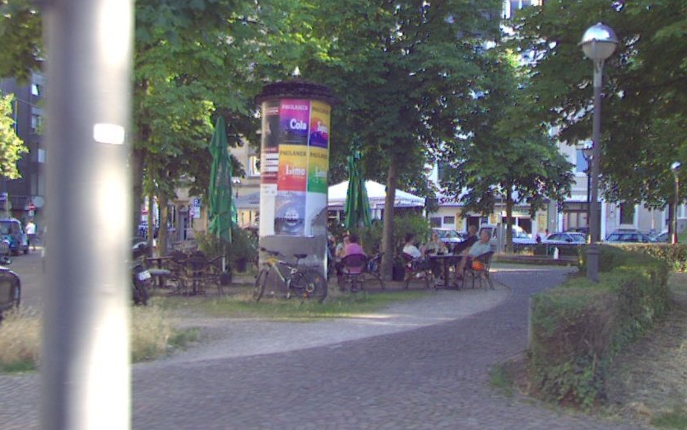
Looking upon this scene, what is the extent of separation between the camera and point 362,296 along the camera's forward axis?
15.5 metres

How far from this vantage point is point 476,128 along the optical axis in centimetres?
2095

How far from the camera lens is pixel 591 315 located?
23.2 ft

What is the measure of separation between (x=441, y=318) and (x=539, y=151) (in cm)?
2260

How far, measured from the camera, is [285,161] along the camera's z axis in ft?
50.8

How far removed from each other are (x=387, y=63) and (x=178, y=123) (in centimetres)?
949

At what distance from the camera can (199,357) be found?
8.21 metres

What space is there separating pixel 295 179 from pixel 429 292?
338cm

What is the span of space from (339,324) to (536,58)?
17.2ft

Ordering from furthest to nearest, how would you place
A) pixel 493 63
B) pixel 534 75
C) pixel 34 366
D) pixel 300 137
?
pixel 493 63
pixel 300 137
pixel 534 75
pixel 34 366

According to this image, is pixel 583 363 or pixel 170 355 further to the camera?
pixel 170 355

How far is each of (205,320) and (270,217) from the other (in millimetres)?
4020

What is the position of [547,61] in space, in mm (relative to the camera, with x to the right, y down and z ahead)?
(2799, -2037, 11565)

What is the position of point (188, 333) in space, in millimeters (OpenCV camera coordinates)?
(-1896, 1392, 9847)

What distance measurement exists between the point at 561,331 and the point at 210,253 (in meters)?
14.2

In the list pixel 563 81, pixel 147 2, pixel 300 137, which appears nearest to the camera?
pixel 147 2

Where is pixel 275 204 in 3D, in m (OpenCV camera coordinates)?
(-1.32, -0.19, 15.55)

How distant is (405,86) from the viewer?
19024 millimetres

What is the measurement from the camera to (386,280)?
2002 cm

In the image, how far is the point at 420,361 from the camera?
858 centimetres

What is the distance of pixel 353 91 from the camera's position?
59.9ft

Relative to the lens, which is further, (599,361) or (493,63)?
(493,63)
